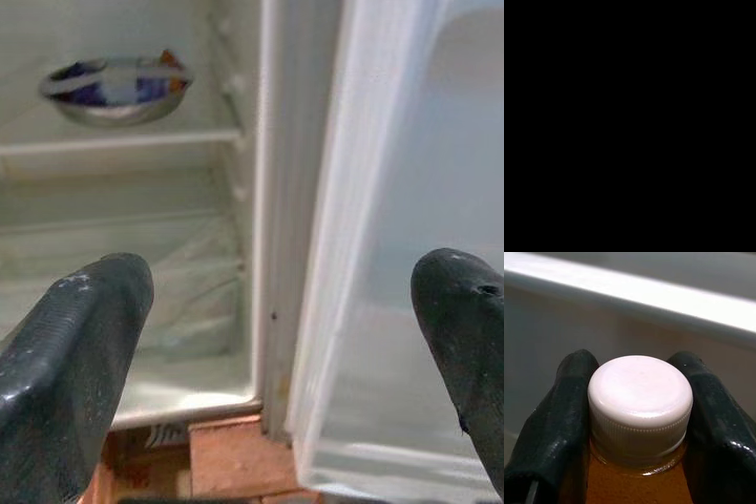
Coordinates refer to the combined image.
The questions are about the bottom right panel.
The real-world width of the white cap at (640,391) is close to 0.025 m.
